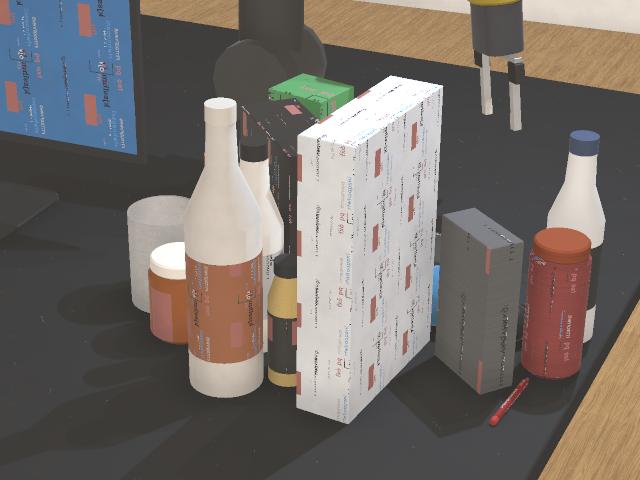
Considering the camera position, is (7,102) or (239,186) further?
(7,102)

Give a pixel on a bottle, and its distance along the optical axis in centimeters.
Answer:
(283, 322), 137.1 centimeters

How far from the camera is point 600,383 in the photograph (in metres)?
2.661

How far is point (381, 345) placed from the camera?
1.371 m

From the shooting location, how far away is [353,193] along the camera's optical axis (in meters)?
1.233

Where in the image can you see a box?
(478,299)

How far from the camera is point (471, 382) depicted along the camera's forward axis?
1404 millimetres

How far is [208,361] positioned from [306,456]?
0.487 ft

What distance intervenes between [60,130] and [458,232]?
0.547 metres

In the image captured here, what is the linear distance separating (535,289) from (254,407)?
306 mm

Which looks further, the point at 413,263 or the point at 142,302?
the point at 142,302

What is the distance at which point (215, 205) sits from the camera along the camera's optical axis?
4.268 feet

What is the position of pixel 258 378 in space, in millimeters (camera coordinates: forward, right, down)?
(1398, -63, 141)

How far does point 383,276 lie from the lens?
1336mm

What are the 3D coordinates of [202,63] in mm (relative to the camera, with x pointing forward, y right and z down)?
(2300, -197, -295)

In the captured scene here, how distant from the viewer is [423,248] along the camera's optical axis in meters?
1.412

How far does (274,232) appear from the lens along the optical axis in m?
1.409

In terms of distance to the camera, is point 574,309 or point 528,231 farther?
point 528,231

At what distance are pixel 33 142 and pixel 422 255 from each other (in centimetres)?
54.3
